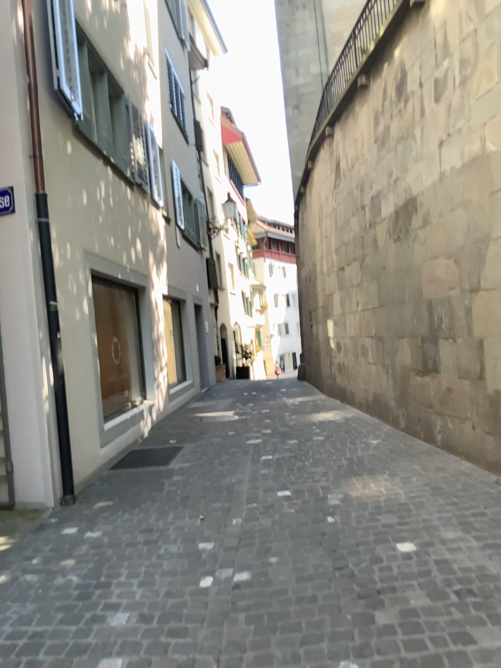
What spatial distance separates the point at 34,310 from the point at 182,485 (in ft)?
6.22

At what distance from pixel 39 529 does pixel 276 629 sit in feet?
7.18

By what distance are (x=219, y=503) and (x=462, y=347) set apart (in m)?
2.29

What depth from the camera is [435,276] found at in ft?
15.8

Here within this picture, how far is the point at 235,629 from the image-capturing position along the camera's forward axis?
96.0 inches

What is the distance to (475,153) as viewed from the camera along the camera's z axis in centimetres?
412

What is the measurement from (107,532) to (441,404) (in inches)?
118

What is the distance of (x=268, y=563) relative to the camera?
3031 mm

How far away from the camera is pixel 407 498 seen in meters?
3.83

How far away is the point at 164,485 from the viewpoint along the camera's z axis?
4781 mm

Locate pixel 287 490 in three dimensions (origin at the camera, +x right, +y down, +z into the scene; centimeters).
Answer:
(28, 124, 434)

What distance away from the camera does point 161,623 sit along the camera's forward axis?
252 cm

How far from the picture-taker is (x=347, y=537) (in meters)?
3.26

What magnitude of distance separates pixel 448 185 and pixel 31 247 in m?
3.42

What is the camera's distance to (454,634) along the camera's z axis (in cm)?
220

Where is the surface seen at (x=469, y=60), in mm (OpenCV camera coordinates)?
(1640, -2045, 4176)

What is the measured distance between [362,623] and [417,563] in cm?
61

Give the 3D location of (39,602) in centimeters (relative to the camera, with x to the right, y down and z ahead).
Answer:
(-105, 134, 276)
